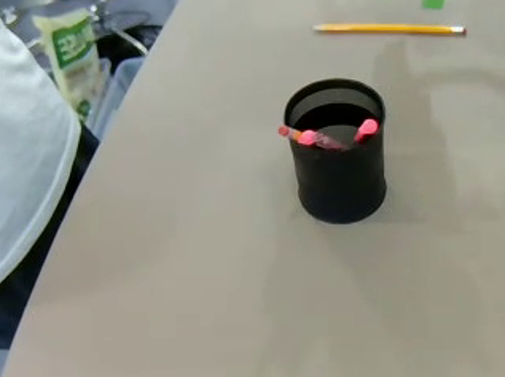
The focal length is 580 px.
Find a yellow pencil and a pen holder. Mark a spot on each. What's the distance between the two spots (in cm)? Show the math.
Yellow pencil: pixel (319, 27), depth ≈ 65.8 cm
Pen holder: pixel (344, 186), depth ≈ 47.3 cm
Difference across the image ≈ 22.8 cm
Depth difference = 65.8 - 47.3 = 18.5 cm
Total distance = √(difference across the image² + depth difference²) = √(22.8² + 18.5²) = 29.4 cm
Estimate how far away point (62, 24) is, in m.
1.607
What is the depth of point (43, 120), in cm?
66.0
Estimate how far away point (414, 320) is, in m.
0.468
